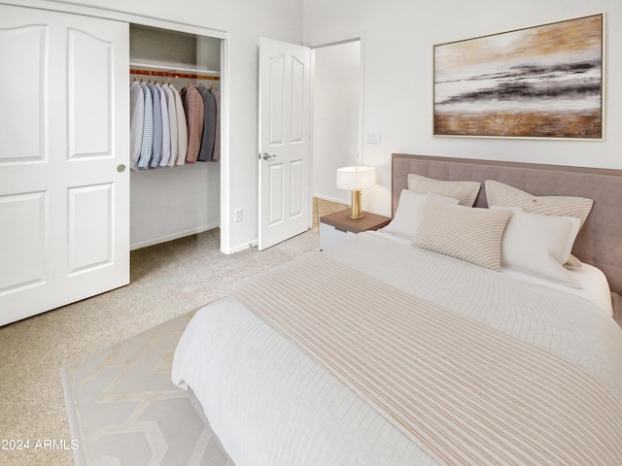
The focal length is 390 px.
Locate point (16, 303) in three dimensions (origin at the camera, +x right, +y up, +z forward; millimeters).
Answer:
(-1854, -443, 2471)

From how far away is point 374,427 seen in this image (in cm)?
103

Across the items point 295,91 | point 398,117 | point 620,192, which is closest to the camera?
point 620,192

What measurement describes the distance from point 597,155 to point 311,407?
7.69ft

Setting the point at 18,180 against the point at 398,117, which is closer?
the point at 18,180

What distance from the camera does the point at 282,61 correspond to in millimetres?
3787

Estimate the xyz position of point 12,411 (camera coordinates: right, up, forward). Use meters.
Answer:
(-1.33, -0.79, 1.74)

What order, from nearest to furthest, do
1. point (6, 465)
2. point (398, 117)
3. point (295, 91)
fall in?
point (6, 465), point (398, 117), point (295, 91)

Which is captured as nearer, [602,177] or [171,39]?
[602,177]

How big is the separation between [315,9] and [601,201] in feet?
10.2

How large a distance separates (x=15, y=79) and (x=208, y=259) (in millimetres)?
1942

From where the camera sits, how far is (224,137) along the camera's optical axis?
142 inches

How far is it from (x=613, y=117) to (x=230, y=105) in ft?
9.25

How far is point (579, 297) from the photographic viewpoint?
5.89 feet

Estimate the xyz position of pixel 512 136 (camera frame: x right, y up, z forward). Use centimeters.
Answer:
(139, 66, 270)

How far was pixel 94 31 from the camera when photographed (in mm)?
2580

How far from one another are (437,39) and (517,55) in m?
0.64

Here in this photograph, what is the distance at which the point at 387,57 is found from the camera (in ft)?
11.0

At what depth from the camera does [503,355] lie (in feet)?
4.26

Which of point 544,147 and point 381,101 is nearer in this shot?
point 544,147

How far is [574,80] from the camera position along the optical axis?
239 centimetres

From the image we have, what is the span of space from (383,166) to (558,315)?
2.19 meters

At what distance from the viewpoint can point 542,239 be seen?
207 centimetres
